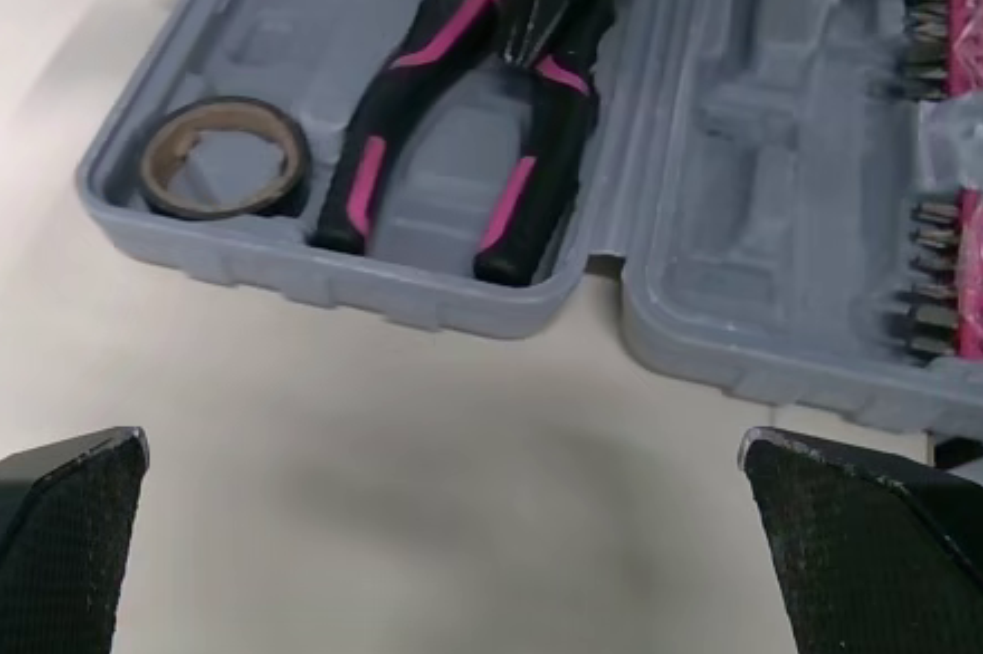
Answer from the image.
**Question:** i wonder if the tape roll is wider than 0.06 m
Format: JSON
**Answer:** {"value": false}

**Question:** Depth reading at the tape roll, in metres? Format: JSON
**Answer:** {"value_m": 0.217}

